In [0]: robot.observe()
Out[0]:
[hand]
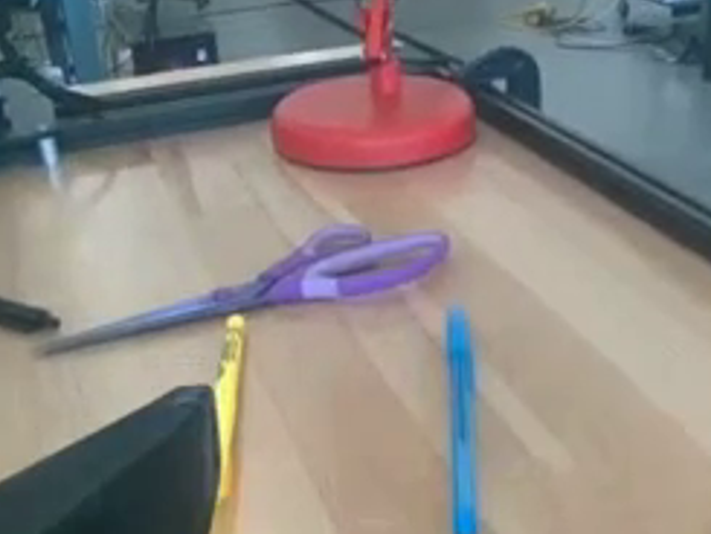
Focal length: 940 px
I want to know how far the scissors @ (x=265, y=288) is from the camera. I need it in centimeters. About 48.7 centimetres from the camera.
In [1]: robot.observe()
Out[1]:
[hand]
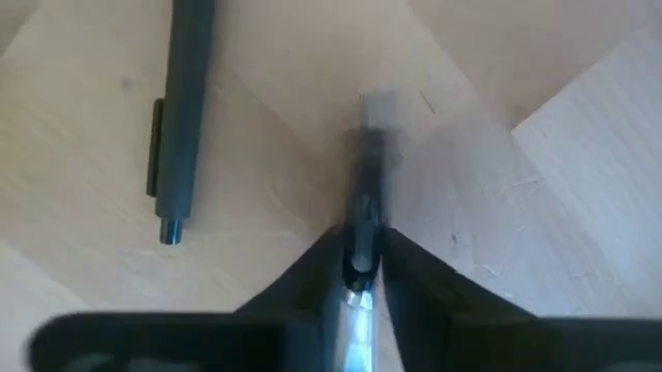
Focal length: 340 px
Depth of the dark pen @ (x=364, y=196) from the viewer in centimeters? Depth: 10.2 centimetres.
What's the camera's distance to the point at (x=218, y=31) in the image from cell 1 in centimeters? The camera is 8.9 centimetres from the point at (x=218, y=31) in the image from cell 1.
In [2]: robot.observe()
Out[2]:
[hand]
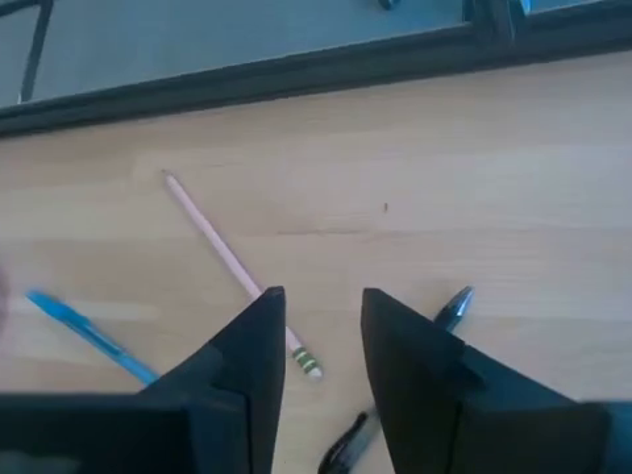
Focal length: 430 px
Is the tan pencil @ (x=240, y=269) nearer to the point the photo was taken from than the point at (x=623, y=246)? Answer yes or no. No.
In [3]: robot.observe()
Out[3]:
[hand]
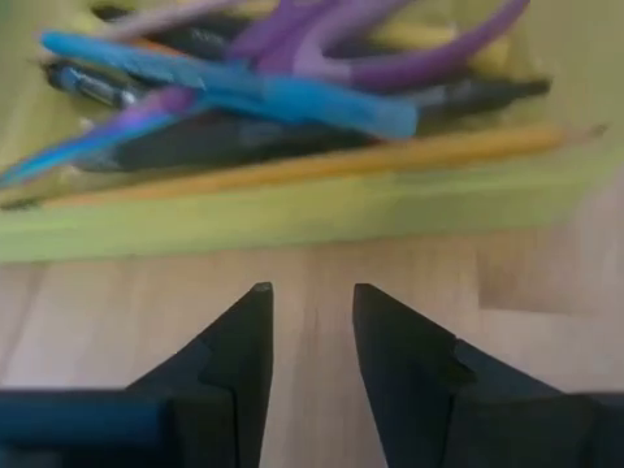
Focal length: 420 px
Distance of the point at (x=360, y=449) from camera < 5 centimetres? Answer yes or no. No.
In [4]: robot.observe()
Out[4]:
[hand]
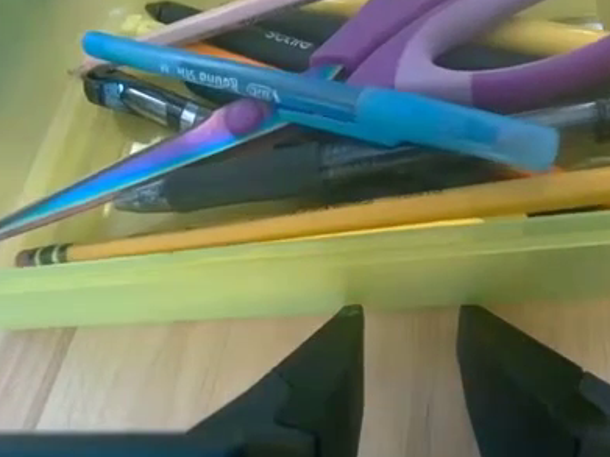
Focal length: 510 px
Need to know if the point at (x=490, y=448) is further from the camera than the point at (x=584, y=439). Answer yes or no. Yes.
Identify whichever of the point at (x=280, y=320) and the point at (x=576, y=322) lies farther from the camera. The point at (x=280, y=320), I'd say.
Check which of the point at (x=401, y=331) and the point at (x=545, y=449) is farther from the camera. I think the point at (x=401, y=331).
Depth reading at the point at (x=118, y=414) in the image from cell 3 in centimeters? 3.4 centimetres, roughly.
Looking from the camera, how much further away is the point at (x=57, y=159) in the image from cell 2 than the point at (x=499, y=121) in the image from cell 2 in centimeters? That's about 9.9 centimetres.
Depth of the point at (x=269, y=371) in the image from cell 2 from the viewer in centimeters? Roughly 7.1 centimetres from the viewpoint.
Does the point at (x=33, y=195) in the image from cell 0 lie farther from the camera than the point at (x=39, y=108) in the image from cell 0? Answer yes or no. No.
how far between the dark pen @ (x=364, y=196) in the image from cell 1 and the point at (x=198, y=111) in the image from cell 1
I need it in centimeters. I get 5.3 centimetres.
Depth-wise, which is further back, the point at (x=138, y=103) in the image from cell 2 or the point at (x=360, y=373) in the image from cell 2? I think the point at (x=138, y=103) in the image from cell 2.
